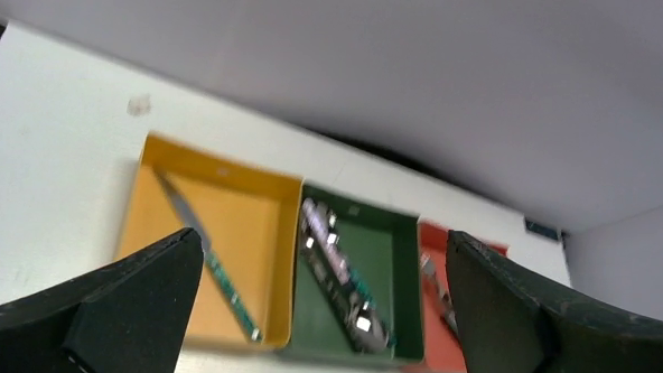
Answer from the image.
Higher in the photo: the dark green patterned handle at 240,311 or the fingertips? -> The fingertips
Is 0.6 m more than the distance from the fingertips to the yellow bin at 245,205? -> Yes
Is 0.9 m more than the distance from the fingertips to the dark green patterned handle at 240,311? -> Yes
